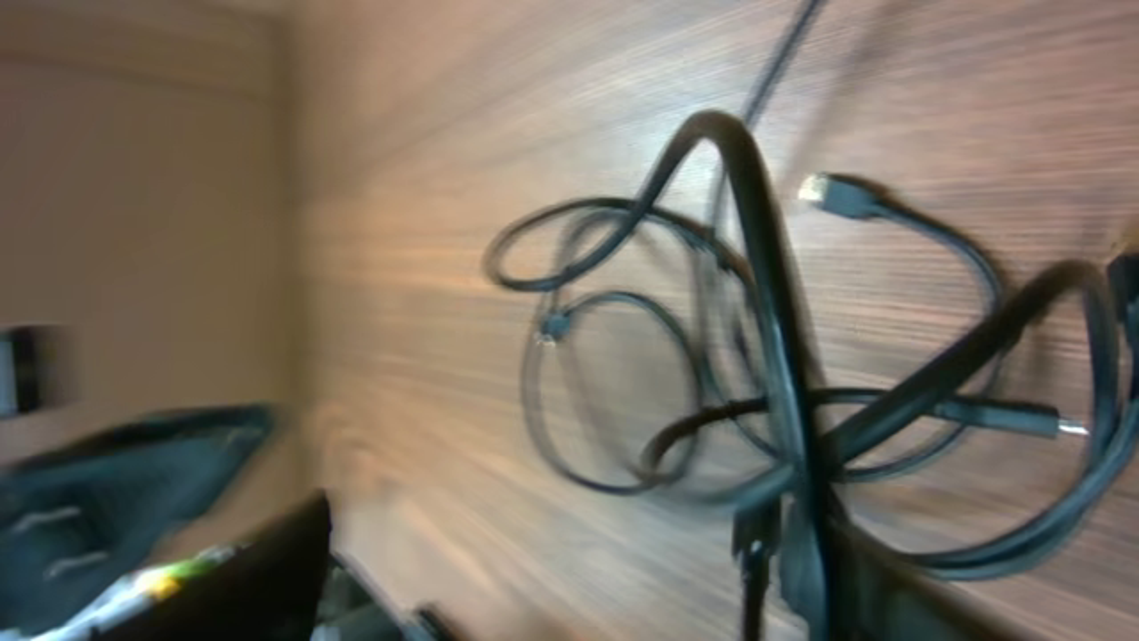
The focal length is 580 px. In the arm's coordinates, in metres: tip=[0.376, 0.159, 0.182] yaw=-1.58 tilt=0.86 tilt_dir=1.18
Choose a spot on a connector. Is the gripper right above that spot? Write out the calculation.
Connector: at (840, 194)
Going straight down, the gripper lands at: (930, 363)
Offset right in the picture ~ -0.036 m
Offset up in the picture ~ 0.066 m
Picture right, in the arm's axes = (cos(yaw), sin(yaw)) = (cos(-1.58), sin(-1.58)) = (-0.009, -1.000)
Picture up, in the arm's axes = (-sin(yaw), cos(yaw)) = (1.000, -0.009)
Move = offset right * picture right + offset up * picture up = -0.036 * (-0.009, -1.000) + 0.066 * (1.000, -0.009) = (0.066, 0.035) m
Goal = tip + move = (0.376, 0.159) + (0.066, 0.035) = (0.442, 0.194) m
Distance to move = sqrt(0.066**2 + 0.035**2) = 0.075 m
Lined up (within 0.02 m)? 0.075 >= 0.02, so no
